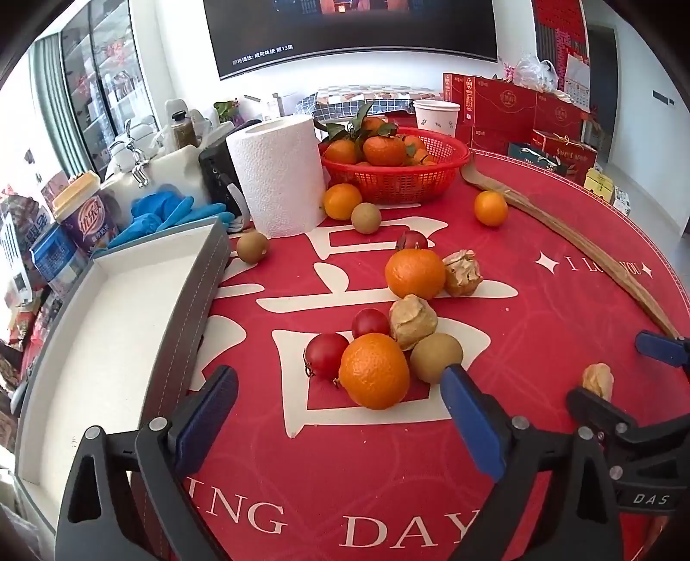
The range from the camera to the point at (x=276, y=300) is 184 millimetres.
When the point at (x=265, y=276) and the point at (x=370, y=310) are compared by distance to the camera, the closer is the point at (x=370, y=310).
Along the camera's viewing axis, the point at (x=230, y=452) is 114 millimetres out.
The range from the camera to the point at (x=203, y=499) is 95 millimetres.
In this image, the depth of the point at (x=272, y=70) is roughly 1238 millimetres.
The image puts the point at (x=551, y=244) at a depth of 188 millimetres.
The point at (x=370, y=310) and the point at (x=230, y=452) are 110 millimetres apart.
